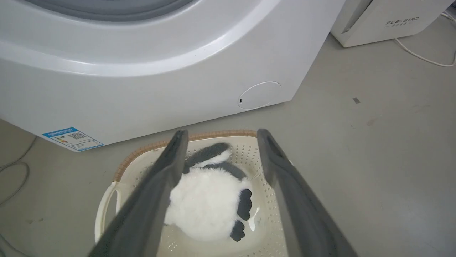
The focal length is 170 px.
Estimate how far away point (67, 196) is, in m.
0.425
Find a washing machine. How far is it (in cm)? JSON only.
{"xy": [124, 70], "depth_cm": 27.9}
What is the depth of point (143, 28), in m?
0.243
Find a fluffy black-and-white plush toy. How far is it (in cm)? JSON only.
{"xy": [211, 193], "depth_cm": 30.3}
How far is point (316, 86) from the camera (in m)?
0.560
